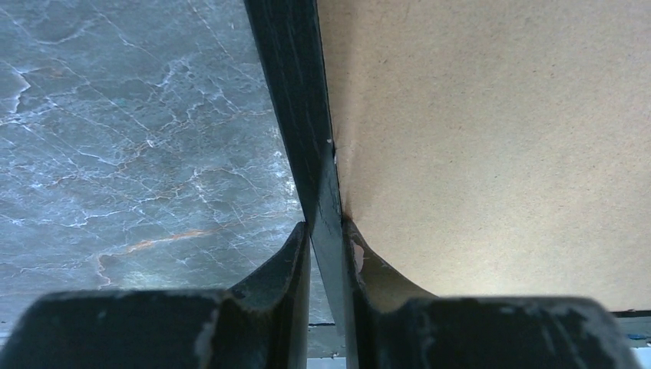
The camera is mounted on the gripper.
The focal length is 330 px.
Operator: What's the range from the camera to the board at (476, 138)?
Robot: Approximately 4.7 inches.
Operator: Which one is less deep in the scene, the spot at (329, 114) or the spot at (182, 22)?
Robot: The spot at (182, 22).
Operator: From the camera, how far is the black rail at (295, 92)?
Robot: Approximately 4.0 inches.
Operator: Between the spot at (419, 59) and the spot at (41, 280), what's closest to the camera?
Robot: The spot at (419, 59).
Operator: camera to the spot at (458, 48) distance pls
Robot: Approximately 3.7 inches.
